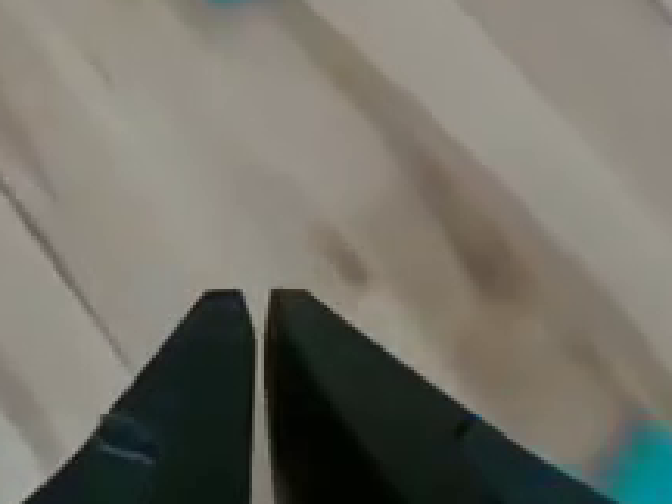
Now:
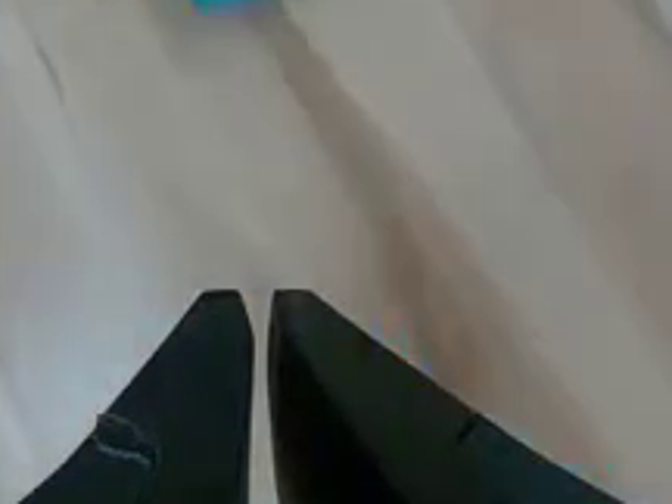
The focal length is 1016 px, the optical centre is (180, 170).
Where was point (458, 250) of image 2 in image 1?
[472, 164]
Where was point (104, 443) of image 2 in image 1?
on the gripper
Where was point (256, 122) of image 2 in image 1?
[283, 86]
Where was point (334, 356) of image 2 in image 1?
on the gripper
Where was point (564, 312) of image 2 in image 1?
[570, 201]
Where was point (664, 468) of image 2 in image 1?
out of view
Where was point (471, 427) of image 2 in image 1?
on the gripper
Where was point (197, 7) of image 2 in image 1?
out of view
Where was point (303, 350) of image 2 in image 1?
on the gripper
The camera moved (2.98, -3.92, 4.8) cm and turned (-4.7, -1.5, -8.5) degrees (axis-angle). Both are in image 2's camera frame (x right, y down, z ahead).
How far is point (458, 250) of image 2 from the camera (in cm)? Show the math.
Match in image 1: (472, 164)
Lens distortion: small
Without the rotation = (472, 164) rotated by (4.7, 1.5, 8.5) degrees = (505, 126)
Disparity in y = 126 − 250 = -124 px
Pixels from centre = 126 − 170 = -44 px
Depth = (focal length × move down − pixels from centre × move ahead) / disparity = (1016 × (-3.92) − (-44) × 4.8) / (-124) = (-3982.72 − (-211.2)) / (-124) = -3771.52 / (-124) = 30.4 cm
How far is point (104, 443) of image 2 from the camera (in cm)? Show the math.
Match in image 1: it moves with the camera, so can't triangulate
Depth by eye ≈ 7.1 cm
